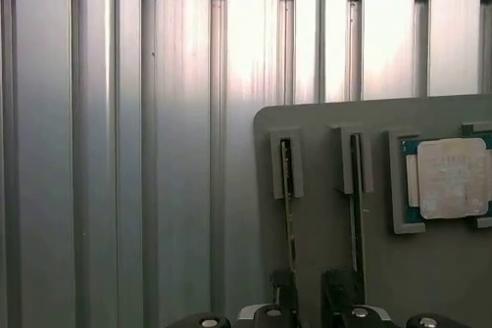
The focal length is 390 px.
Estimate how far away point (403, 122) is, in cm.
22.1
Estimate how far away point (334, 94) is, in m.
0.227
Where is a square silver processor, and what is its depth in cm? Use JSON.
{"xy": [451, 177], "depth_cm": 20.9}
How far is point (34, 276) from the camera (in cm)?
22.3
